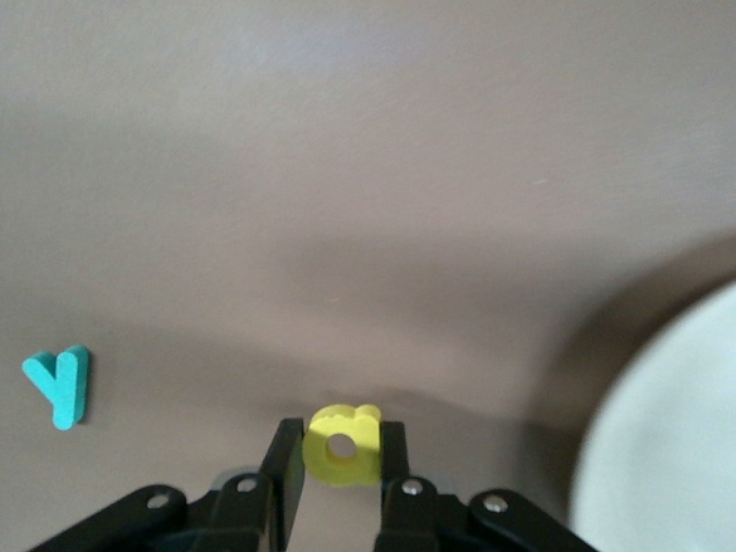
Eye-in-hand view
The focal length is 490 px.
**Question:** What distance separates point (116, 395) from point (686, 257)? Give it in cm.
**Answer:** Best guess: 23.3 centimeters.

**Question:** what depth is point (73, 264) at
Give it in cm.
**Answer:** 19.4 centimeters.

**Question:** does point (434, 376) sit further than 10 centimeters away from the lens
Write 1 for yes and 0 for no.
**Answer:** 1

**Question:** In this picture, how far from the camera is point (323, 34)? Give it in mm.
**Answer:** Somewhere near 170 millimeters.

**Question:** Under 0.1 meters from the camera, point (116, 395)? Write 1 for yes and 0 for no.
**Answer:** 0

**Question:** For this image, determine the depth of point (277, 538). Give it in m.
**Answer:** Somewhere near 0.125 meters.

